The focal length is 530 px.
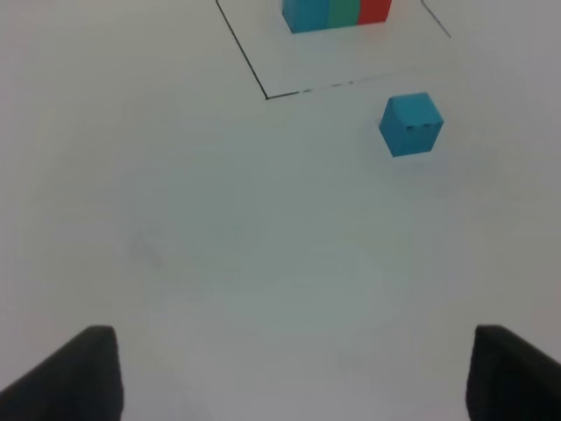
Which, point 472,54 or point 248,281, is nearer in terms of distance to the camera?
point 248,281

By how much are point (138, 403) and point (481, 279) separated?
0.274 m

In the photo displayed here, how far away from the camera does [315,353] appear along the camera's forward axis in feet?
1.263

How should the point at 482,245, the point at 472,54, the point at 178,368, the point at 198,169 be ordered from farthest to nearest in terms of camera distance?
the point at 472,54
the point at 198,169
the point at 482,245
the point at 178,368

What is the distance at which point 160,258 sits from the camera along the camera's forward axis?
1.394ft

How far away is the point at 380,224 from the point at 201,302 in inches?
6.47

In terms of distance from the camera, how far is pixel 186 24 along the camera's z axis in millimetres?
608

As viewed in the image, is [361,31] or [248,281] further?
[361,31]

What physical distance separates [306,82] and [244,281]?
0.797ft

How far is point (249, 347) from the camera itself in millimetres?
385

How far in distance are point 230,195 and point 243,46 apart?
206 mm

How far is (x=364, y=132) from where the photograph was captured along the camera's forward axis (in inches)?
20.45

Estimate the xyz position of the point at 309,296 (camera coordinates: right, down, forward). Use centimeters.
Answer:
(2.3, 6.8, 41.1)

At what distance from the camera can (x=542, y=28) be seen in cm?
63.5

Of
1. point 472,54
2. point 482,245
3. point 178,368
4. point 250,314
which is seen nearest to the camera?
point 178,368

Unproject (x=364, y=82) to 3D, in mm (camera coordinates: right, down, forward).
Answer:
(89, -132, 563)

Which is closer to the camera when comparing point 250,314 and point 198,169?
point 250,314

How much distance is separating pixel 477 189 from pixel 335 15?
10.27 inches

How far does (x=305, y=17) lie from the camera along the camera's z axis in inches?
23.46

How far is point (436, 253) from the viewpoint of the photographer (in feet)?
1.444

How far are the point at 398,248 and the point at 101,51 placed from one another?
374mm

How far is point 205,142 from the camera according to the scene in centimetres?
50.2

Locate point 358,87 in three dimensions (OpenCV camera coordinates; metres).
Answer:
(0.083, -0.126, 0.558)
